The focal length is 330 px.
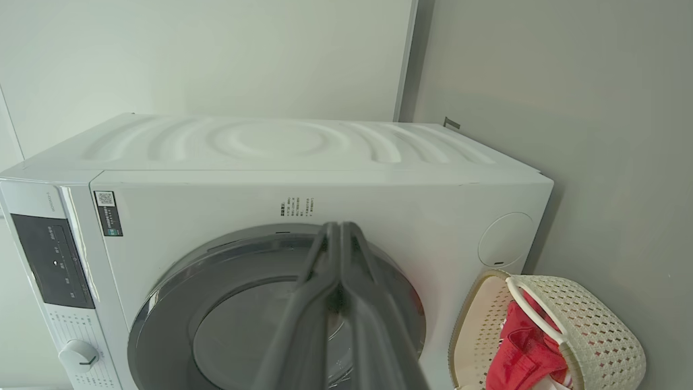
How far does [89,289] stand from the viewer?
1.292ft

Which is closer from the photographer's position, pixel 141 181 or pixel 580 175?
pixel 141 181

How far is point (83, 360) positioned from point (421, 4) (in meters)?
1.063

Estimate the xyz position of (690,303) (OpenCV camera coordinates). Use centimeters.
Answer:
(38.0, 12.0, 36.8)

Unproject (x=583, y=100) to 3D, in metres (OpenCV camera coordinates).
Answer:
(0.339, -0.135, 0.491)

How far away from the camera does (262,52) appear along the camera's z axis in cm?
88.0

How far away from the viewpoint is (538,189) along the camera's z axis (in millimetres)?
491

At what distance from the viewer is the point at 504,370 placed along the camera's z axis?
46.7 cm

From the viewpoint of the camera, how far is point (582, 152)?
491 millimetres

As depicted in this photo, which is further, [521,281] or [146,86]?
[146,86]

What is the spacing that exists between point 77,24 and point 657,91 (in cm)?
111.8

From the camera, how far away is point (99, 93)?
2.729ft

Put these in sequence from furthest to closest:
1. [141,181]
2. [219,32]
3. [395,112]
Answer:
[395,112] > [219,32] > [141,181]

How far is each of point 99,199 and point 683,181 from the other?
25.31 inches

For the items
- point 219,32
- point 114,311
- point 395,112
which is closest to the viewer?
point 114,311

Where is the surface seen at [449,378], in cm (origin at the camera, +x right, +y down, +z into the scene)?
(20.5, 36.8, 66.8)

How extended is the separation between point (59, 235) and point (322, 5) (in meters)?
0.780

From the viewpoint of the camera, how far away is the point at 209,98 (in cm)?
90.0

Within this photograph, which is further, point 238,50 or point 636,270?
point 238,50

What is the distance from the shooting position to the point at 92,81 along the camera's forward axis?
816 mm

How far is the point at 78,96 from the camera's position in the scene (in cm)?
82.4

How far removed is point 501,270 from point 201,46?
84.8 centimetres

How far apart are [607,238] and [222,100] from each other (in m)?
0.891
